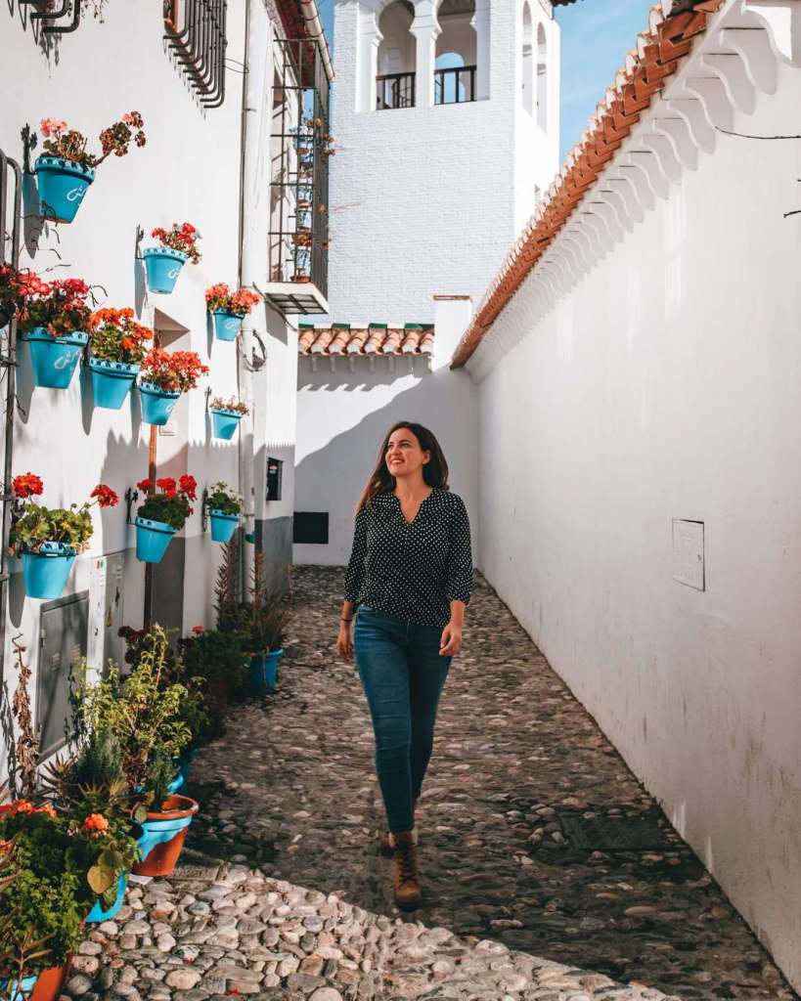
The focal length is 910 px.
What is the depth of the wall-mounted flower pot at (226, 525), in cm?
759.8
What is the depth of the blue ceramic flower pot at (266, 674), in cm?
738.7
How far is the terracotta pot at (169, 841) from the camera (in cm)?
394.1
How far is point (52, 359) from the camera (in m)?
4.066
